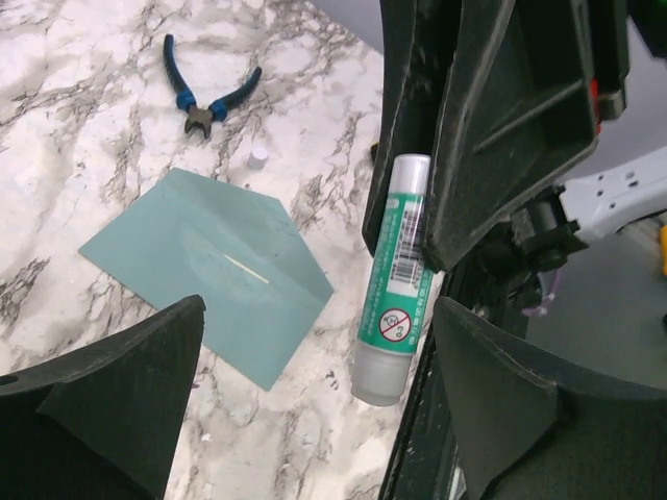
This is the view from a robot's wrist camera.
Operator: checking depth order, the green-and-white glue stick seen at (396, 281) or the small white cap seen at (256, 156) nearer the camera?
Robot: The green-and-white glue stick
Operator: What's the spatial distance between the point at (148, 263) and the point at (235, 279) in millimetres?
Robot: 84 millimeters
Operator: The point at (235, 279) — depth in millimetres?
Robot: 421 millimeters
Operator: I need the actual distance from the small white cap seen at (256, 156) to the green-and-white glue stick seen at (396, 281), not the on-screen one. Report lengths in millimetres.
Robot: 388 millimeters
